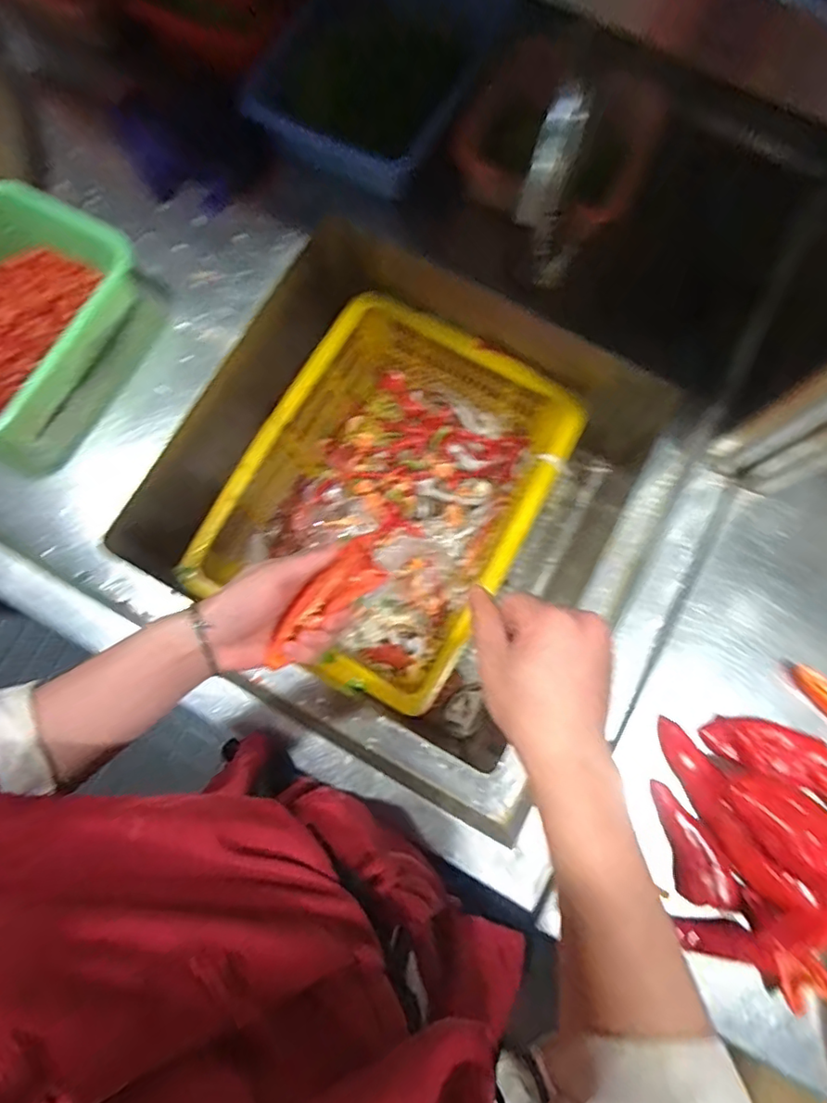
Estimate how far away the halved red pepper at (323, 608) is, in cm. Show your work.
Endpoints: (264, 664), (377, 563)
True span ≈ 11.7 cm
Span in pixels = √((377 − 264)² + (664 − 563)²) = 152 px
Focal length ≈ 550 px
Distance from the camera = focal length × true span / span in pixels = 550 × 11.7 / 152 = 42.3 cm
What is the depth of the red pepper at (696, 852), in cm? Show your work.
Endpoints: (653, 780), (735, 912)
True span ≈ 14.9 cm
Span in pixels = √((735 − 653)² + (912 − 780)²) = 155 px
Distance from the camera = focal length × true span / span in pixels = 550 × 14.9 / 155 = 52.9 cm
